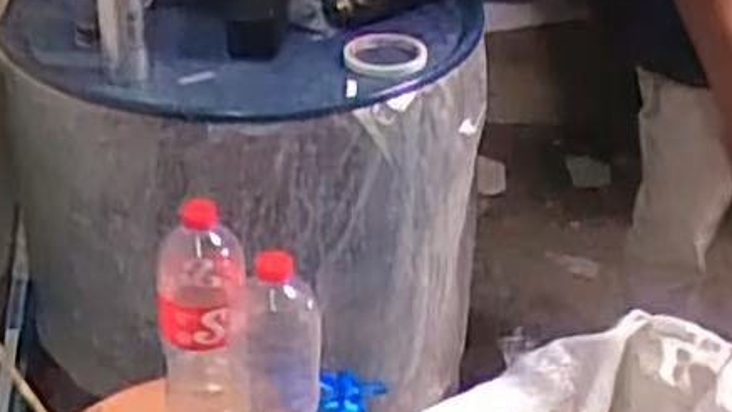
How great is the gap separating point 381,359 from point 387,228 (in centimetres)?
18.3

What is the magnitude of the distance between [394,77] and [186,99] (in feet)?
0.765

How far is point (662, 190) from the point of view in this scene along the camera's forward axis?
1794mm

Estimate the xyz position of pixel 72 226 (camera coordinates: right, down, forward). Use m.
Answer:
(-0.345, 0.025, 1.312)

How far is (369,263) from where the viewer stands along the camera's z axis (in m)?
1.267

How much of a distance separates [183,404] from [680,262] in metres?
1.016

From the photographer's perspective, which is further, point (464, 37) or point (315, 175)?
point (464, 37)

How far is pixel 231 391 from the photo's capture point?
1.119m

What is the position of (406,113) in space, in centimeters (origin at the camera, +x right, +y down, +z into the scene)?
(4.3, -10.0, 119.1)

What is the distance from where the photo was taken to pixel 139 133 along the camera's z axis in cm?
111.0

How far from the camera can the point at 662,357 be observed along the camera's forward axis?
4.961ft

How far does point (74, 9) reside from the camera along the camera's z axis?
1.248m

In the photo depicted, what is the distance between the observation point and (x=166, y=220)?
3.839ft

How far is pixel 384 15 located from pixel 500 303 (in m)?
1.066

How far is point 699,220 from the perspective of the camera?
5.984 ft

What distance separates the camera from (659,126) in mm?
1712

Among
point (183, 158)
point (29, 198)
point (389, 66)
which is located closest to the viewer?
point (183, 158)

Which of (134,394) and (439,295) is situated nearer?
(134,394)

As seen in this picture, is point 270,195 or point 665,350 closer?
point 270,195

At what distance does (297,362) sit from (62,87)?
390 millimetres

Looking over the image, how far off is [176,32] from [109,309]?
33.8cm

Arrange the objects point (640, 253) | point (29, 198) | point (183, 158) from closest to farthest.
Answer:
point (183, 158), point (29, 198), point (640, 253)

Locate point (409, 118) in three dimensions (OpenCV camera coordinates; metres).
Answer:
(0.047, -0.095, 1.204)
